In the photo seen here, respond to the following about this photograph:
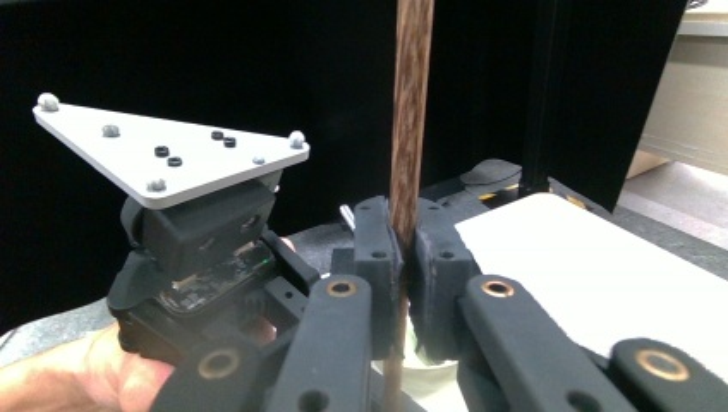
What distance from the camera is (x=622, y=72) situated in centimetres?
113.9

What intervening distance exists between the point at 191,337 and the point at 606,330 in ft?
1.241

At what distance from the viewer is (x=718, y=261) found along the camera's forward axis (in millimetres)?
1260

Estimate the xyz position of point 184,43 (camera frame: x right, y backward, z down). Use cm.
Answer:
(-49.4, -102.7, -44.6)

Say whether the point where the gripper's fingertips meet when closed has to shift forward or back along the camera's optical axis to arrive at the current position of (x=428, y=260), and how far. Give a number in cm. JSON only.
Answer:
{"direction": "back", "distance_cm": 3.5}

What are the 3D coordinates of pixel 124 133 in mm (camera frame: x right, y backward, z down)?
(-87, -136, -26)

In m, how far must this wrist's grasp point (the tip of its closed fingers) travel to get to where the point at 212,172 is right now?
0.065

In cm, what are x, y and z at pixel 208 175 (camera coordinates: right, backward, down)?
(-5.2, -12.5, -1.0)

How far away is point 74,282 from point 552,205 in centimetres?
140.4

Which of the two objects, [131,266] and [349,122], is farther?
[349,122]

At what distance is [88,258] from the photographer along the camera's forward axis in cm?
118.7

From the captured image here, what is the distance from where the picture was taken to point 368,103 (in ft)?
4.500

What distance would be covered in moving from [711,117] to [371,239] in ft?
5.510

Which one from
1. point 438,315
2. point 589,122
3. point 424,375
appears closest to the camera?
point 438,315

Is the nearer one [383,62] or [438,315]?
[438,315]

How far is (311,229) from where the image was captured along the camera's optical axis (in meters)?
1.529

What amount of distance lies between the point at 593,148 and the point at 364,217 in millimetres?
1488

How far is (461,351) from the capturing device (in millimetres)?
75

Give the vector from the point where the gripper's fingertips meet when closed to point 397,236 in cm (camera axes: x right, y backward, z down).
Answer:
(0.0, 1.9, 0.1)

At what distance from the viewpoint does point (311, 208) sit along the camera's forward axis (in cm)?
146.6

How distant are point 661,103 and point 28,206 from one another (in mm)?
2120

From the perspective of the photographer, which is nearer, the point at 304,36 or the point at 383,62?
the point at 304,36

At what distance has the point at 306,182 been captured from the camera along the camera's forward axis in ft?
4.605

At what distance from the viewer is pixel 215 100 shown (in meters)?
1.128

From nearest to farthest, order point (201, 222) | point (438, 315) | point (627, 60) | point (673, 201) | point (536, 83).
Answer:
point (438, 315), point (201, 222), point (627, 60), point (536, 83), point (673, 201)

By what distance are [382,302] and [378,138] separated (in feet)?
4.638

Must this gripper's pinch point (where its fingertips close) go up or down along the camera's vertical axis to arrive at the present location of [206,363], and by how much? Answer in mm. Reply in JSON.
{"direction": "down", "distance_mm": 16}
